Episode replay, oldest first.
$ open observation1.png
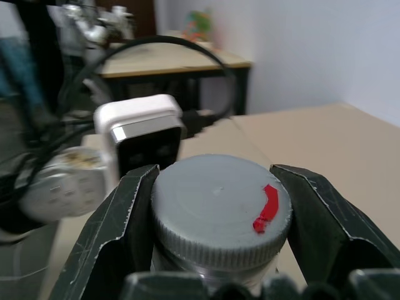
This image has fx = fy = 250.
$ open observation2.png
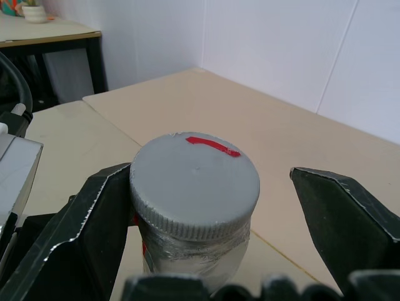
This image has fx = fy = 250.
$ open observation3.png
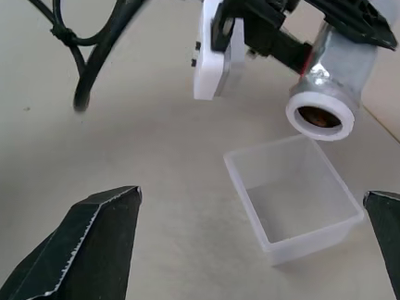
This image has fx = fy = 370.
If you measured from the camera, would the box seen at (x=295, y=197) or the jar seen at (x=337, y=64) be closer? jar
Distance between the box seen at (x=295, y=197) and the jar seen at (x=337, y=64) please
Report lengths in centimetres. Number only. 11.7
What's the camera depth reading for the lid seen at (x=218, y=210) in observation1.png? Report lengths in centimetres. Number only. 7.4
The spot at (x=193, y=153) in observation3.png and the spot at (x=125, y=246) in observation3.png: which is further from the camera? spot at (x=193, y=153) in observation3.png
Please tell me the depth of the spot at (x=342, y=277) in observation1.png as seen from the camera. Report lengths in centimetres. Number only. 6.1
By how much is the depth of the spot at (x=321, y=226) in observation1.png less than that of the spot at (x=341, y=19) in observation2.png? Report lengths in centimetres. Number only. 43.1
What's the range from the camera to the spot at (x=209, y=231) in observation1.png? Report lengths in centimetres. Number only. 6.8
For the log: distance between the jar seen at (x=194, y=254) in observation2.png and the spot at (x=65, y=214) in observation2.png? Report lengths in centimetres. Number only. 3.7
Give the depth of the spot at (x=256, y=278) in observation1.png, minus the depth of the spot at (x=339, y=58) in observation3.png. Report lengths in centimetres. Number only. -14.7
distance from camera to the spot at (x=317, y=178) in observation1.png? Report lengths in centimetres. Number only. 7.4
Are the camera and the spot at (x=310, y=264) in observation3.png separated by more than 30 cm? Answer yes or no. No.
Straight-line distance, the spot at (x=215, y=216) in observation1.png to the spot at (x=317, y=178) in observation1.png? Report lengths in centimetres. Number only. 3.3
